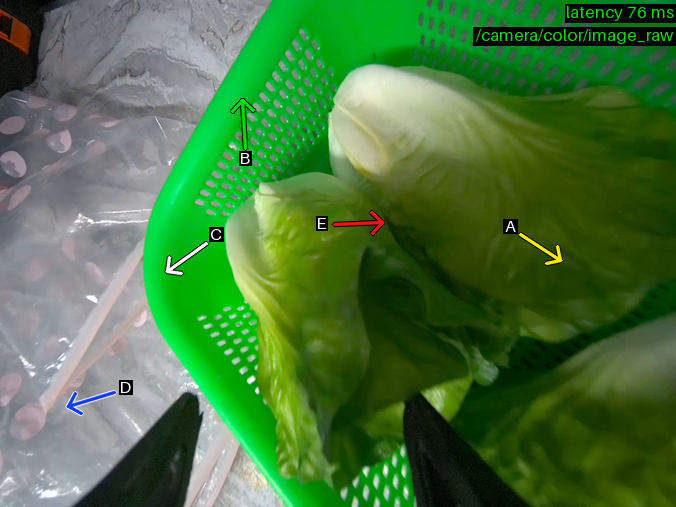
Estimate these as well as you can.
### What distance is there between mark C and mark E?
134 millimetres

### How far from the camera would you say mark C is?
168 millimetres

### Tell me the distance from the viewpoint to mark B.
169 millimetres

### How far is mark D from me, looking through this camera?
301 millimetres

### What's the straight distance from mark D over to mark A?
475 millimetres

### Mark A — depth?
133 millimetres

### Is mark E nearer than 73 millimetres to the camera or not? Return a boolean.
false

